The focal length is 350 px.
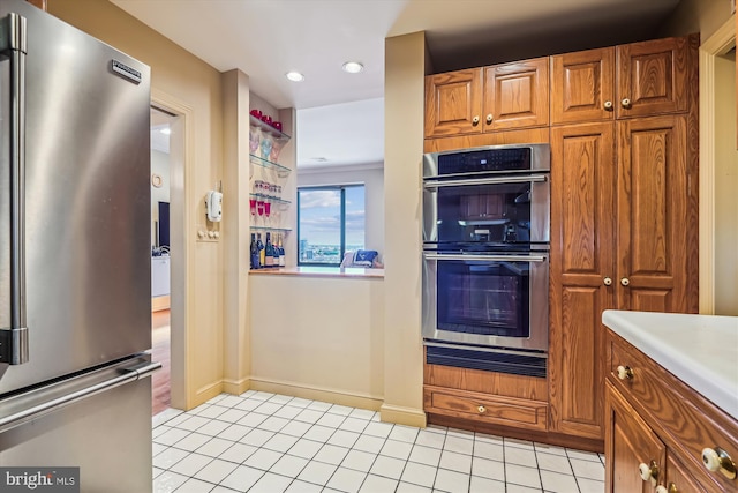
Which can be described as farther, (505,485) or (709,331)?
(505,485)

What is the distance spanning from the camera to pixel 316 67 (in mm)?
2641

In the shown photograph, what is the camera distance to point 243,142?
2771 millimetres

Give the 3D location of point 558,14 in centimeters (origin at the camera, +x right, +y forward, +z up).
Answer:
(110, 204, 135)

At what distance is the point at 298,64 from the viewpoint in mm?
2584

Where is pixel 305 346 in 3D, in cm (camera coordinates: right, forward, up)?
(-49, 266, -76)

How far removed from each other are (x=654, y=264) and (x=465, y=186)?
1.06 meters

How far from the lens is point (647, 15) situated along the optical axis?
205 cm

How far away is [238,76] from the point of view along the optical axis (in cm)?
270

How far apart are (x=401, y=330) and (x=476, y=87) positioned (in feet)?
5.19

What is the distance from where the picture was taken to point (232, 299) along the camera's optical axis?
2.72 meters

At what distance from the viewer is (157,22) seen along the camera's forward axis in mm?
2094

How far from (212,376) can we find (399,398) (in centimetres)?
143

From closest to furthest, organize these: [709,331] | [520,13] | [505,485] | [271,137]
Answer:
[709,331] < [505,485] < [520,13] < [271,137]

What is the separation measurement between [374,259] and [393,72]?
16.0 ft

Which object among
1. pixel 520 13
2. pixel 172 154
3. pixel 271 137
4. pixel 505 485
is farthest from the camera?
pixel 271 137

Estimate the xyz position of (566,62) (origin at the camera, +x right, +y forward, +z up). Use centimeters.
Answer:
(111, 196, 103)

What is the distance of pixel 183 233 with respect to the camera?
2.41 m

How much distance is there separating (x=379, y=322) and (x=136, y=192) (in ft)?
5.54

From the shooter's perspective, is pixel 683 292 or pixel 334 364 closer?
pixel 683 292

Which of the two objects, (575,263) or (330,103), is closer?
(575,263)

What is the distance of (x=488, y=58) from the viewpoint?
2498 mm

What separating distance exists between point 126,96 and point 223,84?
69.1 inches
